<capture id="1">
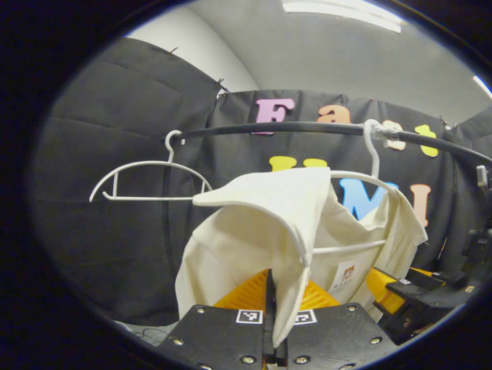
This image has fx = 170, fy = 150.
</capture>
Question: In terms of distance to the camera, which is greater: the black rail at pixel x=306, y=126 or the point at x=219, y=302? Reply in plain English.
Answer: Checking the black rail at pixel x=306, y=126 against the point at x=219, y=302, the farther from the camera turns out to be the black rail at pixel x=306, y=126.

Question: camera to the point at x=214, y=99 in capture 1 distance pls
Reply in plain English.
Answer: Seen from the camera, the point at x=214, y=99 in capture 1 lies at a depth of 121.5 centimetres.

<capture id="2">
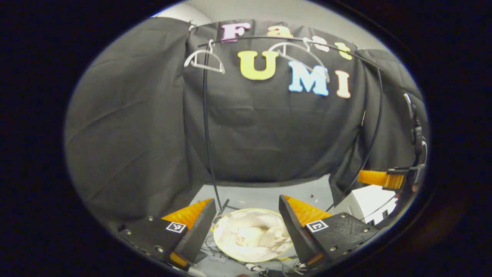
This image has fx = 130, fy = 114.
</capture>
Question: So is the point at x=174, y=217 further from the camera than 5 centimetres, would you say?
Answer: yes

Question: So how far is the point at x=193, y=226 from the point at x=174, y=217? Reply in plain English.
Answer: The estimated distance from the point at x=174, y=217 to the point at x=193, y=226 is 2.5 centimetres.

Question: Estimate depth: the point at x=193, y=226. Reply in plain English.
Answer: The estimated depth of the point at x=193, y=226 from the camera is 7.2 centimetres.

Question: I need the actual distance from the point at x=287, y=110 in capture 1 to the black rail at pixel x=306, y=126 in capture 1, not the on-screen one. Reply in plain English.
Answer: distance from the point at x=287, y=110 in capture 1 to the black rail at pixel x=306, y=126 in capture 1 is roughly 92.4 centimetres

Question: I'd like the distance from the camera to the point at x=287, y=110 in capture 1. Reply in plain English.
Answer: The estimated depth of the point at x=287, y=110 in capture 1 from the camera is 99.3 centimetres.

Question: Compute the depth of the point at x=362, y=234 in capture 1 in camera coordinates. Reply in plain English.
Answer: Seen from the camera, the point at x=362, y=234 in capture 1 lies at a depth of 16.1 centimetres.

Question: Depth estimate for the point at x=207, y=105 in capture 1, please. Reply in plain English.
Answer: The point at x=207, y=105 in capture 1 appears at a camera distance of 116.7 centimetres.

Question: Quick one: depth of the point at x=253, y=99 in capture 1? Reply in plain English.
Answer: The photo places the point at x=253, y=99 in capture 1 at a depth of 110.9 centimetres.

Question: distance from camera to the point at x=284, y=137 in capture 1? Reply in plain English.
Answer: The point at x=284, y=137 in capture 1 has a depth from the camera of 95.6 centimetres.

